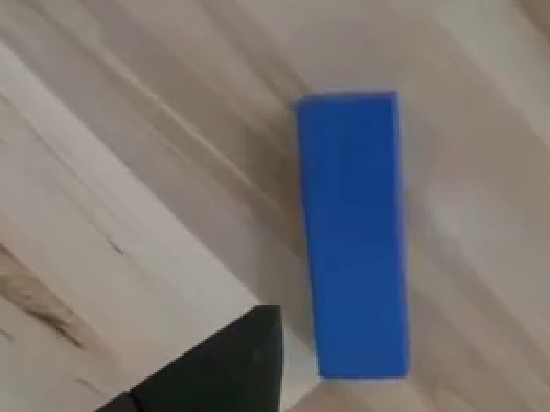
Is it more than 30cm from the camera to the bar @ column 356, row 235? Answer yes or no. No.
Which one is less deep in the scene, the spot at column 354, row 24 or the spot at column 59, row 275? The spot at column 354, row 24.
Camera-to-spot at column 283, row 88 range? Roughly 18cm.
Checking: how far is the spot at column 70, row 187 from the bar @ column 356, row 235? Roughly 8cm.
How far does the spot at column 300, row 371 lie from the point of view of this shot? Roughly 20cm.
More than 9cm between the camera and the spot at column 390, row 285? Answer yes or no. Yes.
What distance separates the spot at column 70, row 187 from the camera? Roughly 20cm.
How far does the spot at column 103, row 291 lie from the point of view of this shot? Roughly 20cm.
